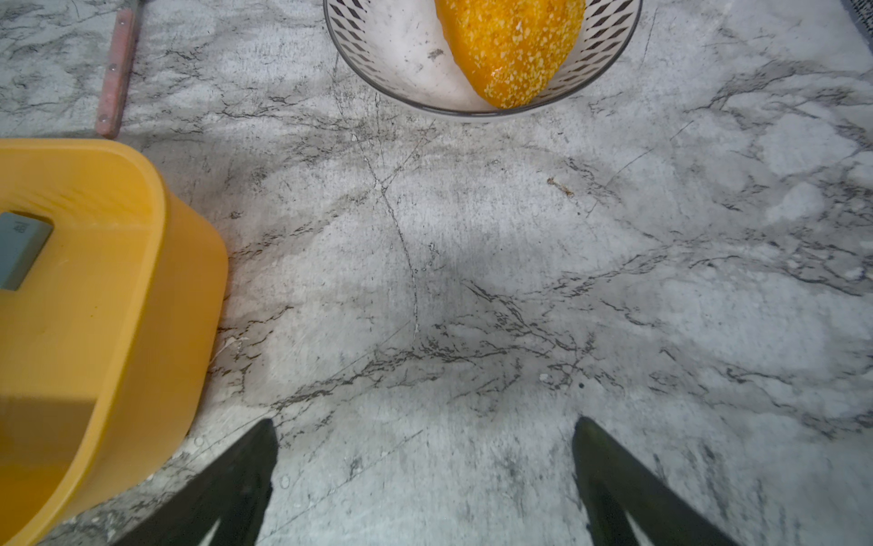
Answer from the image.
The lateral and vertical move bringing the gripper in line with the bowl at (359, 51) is 2 inches left and 5 inches up.
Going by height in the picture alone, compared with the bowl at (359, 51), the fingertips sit lower.
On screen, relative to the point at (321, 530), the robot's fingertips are higher.
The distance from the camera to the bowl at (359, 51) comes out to 8 inches.
